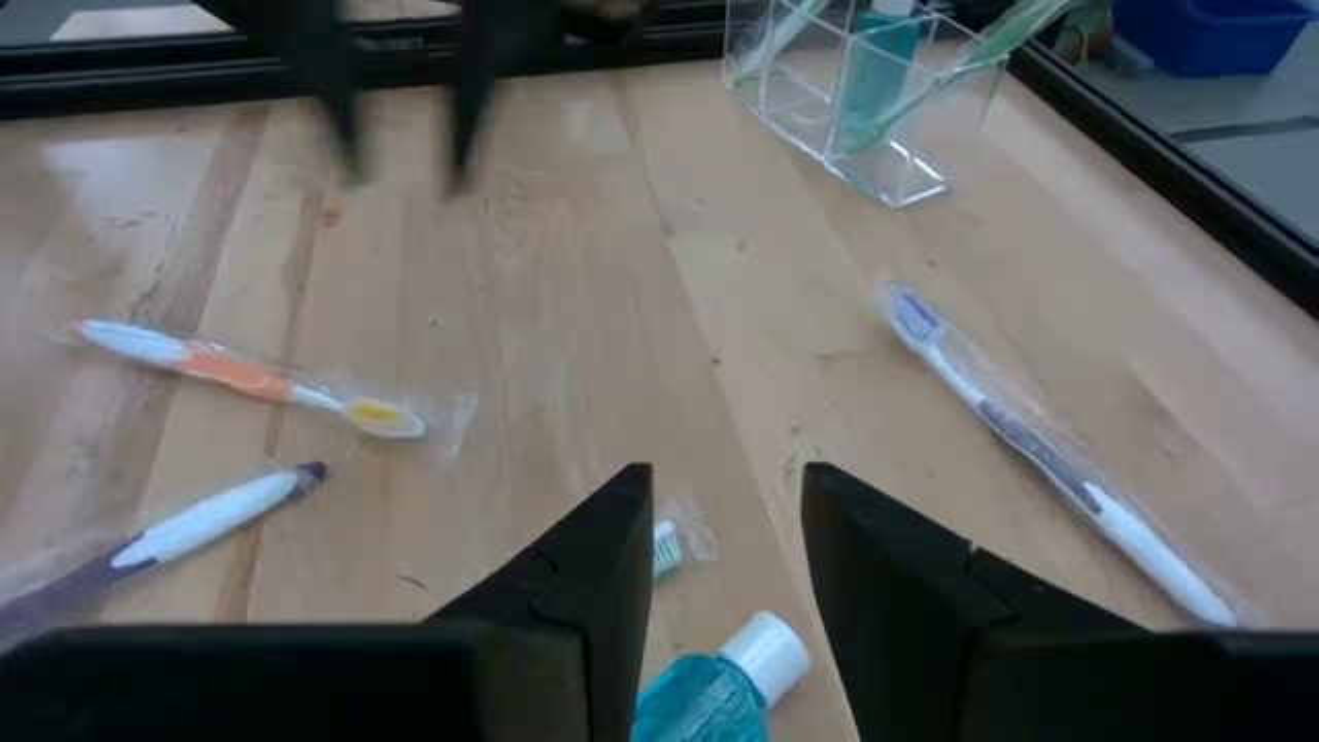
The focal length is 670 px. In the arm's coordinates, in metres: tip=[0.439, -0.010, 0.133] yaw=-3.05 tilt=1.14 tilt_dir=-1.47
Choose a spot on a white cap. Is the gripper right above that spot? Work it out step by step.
White cap: at (767, 650)
Spot straight below the gripper: (708, 718)
Offset right in the image ≈ 0.019 m
Offset up in the image ≈ 0.018 m
Image right, in the arm's axes = (cos(yaw), sin(yaw)) = (cos(-3.05), sin(-3.05)) = (-0.996, -0.091)
Image up, in the arm's axes = (-sin(yaw), cos(yaw)) = (0.091, -0.996)
Move = offset right * image right + offset up * image up = 0.019 * (-0.996, -0.091) + 0.018 * (0.091, -0.996) = (-0.017, -0.020) m
New position = tip + move = (0.439, -0.010) + (-0.017, -0.020) = (0.422, -0.030) m
Length of the move = sqrt((-0.017)^2 + (-0.020)^2) = 0.026 m
Lined up (within 0.02 m)? 0.026 >= 0.02, so no
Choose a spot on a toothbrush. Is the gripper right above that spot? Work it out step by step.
Toothbrush: at (198, 359)
Spot straight below the gripper: (708, 718)
Offset right in the image ≈ -0.218 m
Offset up in the image ≈ 0.147 m
Image right, in the arm's axes = (cos(yaw), sin(yaw)) = (cos(-3.05), sin(-3.05)) = (-0.996, -0.091)
Image up, in the arm's axes = (-sin(yaw), cos(yaw)) = (0.091, -0.996)
Move = offset right * image right + offset up * image up = -0.218 * (-0.996, -0.091) + 0.147 * (0.091, -0.996) = (0.231, -0.127) m
New position = tip + move = (0.439, -0.010) + (0.231, -0.127) = (0.670, -0.137) m
Length of the move = sqrt(0.231^2 + (-0.127)^2) = 0.264 m
Lined up (within 0.02 m)? 0.264 >= 0.02, so no
